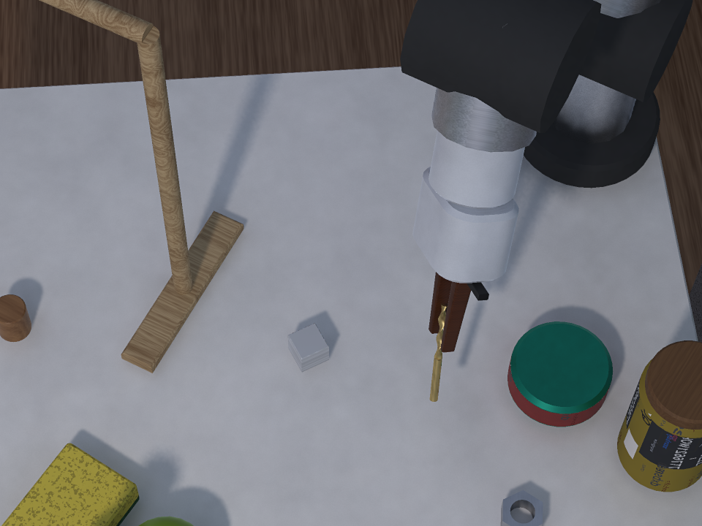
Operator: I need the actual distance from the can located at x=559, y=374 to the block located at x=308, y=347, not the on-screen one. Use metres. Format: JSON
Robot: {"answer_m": 0.2}
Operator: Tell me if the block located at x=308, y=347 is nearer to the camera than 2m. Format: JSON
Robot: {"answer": true}
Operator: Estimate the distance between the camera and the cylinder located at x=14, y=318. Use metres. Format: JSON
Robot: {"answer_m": 1.4}
